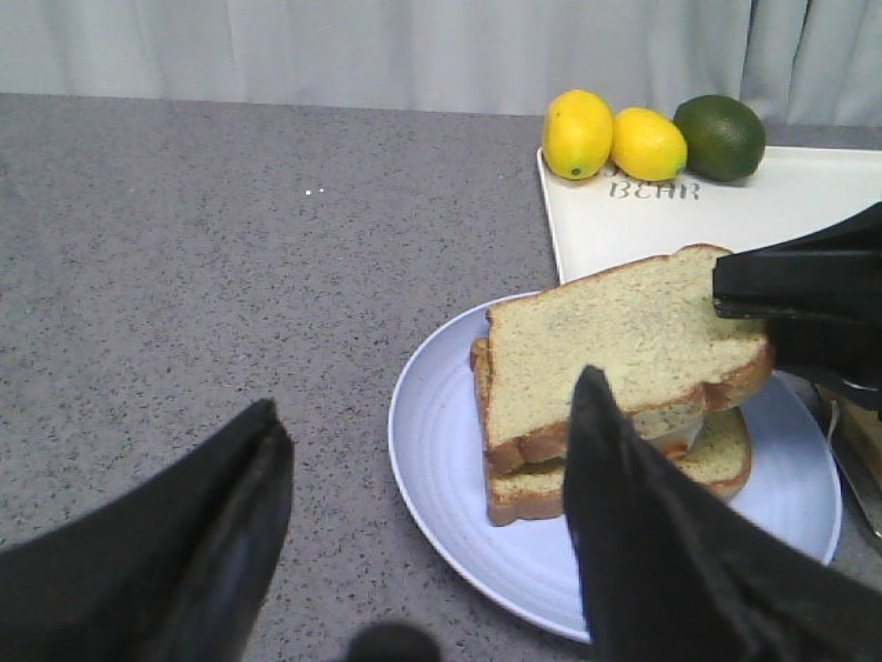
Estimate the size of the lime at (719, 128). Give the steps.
Physical size ≈ 7.8 cm
Endpoints: (710, 96), (735, 180)
Size in pixels = √((735 - 710)² + (180 - 96)²) = 88 px
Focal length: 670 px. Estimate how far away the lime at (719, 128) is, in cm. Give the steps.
Depth = focal length × physical size / size in pixels = 670 × 7.8 / 88 = 59.4 cm
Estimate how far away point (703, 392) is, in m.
0.32
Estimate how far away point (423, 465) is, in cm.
35.2
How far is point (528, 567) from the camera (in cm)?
32.2
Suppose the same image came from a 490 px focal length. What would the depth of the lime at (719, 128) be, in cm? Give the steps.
Depth = focal length × physical size / size in pixels = 490 × 7.8 / 88 = 43.4 cm
